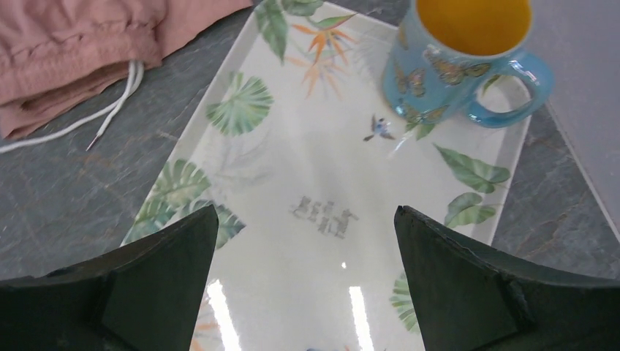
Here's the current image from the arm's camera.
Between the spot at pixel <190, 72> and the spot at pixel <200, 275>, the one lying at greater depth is the spot at pixel <190, 72>.
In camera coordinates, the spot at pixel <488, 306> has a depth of seven centimetres.
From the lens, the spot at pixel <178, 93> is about thirty-four centimetres away.
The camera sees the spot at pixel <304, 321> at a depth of twenty-eight centimetres.
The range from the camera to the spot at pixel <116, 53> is thirty centimetres.
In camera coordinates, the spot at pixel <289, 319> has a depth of twenty-eight centimetres.
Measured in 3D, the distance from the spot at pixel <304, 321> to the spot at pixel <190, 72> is twenty-eight centimetres.
